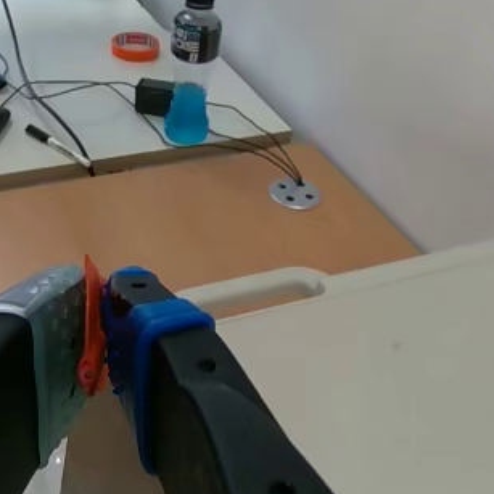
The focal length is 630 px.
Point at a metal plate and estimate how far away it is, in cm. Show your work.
Pixel: (292, 195)
Opposite edges: (269, 190), (321, 198)
Size in the image = sqrt((321 - 269)^2 + (198 - 190)^2) = 53 px
True size: about 7.6 cm
Distance from the camera = focal length * true size / size in the image = 630 * 7.6 / 53 = 90.3 cm
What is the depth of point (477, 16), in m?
0.68
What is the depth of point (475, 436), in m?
0.37
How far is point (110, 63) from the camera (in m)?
1.14
